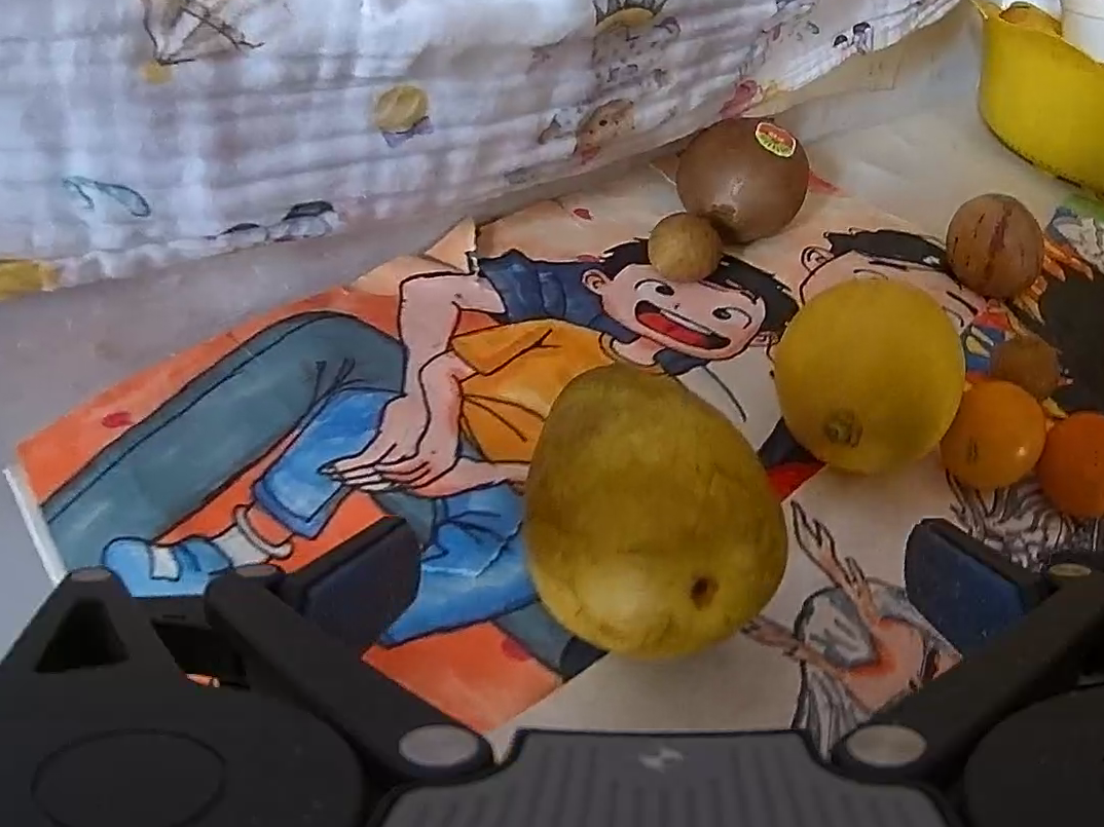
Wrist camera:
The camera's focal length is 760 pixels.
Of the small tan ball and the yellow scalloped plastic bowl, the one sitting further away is the yellow scalloped plastic bowl.
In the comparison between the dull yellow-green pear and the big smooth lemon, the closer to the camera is the dull yellow-green pear.
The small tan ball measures three centimetres across.
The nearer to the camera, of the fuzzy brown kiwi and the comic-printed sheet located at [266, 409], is the comic-printed sheet.
